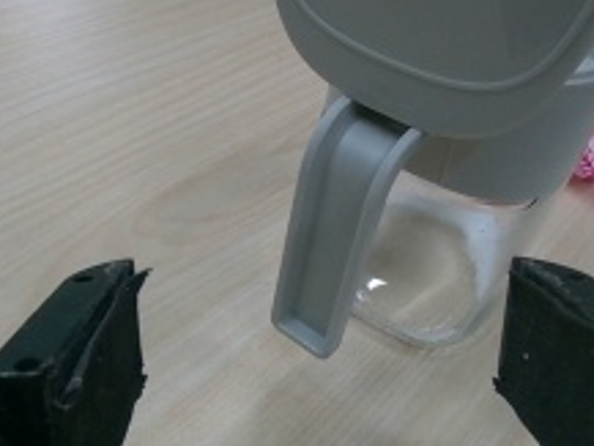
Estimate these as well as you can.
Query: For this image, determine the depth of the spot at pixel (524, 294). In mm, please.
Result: Roughly 94 mm from the viewpoint.
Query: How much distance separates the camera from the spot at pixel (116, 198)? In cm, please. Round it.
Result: It's roughly 25 cm from the lens.
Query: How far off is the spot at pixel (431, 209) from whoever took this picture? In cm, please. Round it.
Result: That's 27 cm.
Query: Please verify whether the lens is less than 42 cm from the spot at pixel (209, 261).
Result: yep
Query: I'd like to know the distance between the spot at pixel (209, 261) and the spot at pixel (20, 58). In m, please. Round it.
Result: It's about 0.19 m.
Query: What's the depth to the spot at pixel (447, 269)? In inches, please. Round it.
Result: Its depth is about 9 in.
